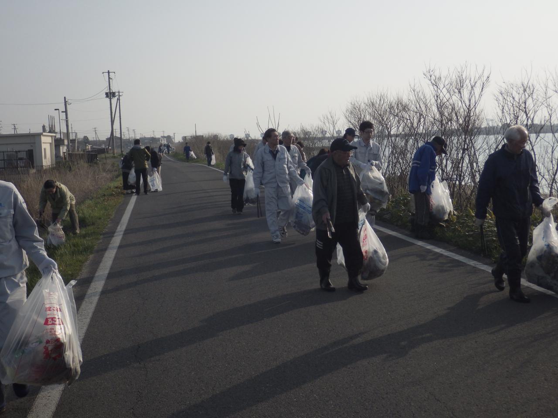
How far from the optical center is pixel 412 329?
5.04m

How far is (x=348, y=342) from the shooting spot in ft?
15.8

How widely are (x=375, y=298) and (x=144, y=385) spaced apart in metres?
2.86

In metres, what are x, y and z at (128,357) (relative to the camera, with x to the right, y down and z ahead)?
(-1.26, 1.25, 4.66)

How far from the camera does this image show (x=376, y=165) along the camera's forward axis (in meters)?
10.2

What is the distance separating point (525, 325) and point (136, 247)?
6569 mm

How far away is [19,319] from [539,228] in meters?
5.16

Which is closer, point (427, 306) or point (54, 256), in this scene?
point (427, 306)

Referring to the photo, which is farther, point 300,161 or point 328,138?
point 328,138

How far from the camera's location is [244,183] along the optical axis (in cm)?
1340

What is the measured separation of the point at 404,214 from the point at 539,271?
5117 mm

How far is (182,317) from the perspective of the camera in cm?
566

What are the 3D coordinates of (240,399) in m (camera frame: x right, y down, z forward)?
(-0.27, 1.32, 3.83)

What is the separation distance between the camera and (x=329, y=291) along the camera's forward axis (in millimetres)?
6363

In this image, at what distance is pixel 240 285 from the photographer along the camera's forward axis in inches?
267

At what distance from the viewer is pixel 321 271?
6.44 m

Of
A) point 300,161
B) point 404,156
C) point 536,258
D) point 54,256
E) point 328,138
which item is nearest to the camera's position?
point 536,258

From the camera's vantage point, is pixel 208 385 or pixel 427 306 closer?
pixel 208 385

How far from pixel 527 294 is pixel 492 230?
2888 mm

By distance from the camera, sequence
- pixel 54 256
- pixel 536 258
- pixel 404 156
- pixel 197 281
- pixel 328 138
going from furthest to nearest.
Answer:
pixel 328 138, pixel 404 156, pixel 54 256, pixel 197 281, pixel 536 258

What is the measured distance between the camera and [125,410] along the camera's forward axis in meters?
3.75

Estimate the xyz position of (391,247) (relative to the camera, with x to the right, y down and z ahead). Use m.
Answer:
(1.77, 0.61, 8.77)

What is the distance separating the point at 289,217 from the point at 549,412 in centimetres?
641
